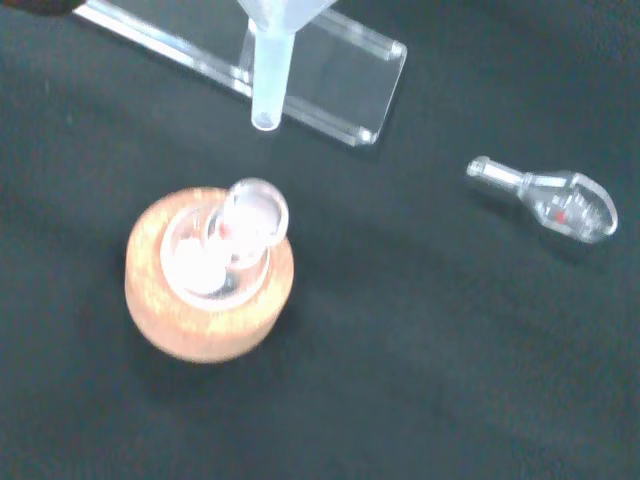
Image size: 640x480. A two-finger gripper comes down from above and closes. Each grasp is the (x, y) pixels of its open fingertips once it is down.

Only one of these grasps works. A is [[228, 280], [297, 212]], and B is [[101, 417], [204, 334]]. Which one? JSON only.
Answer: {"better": "A", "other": "finger_hits_object"}

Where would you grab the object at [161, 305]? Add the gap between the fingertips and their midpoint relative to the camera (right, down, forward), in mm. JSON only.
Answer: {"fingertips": [[185, 190], [305, 277]], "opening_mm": 61, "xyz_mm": [-32, -3, 250]}

